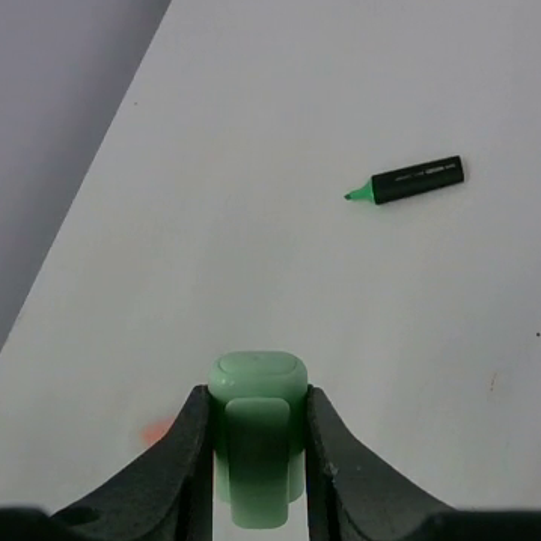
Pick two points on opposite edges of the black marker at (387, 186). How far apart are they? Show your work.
Physical size ~ 9.7 cm
Endpoints: (345, 197), (461, 168)
Size in the image = sqrt((461 - 345)**2 + (197 - 168)**2) = 120 px
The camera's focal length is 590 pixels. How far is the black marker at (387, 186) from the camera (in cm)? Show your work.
Distance = focal length * physical size / size in the image = 590 * 9.7 / 120 = 47.7 cm
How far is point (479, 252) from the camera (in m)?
0.450
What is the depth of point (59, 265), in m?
0.676
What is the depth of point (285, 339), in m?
0.505
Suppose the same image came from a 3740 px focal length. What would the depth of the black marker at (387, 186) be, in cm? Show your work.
Distance = focal length * physical size / size in the image = 3740 * 9.7 / 120 = 302.3 cm
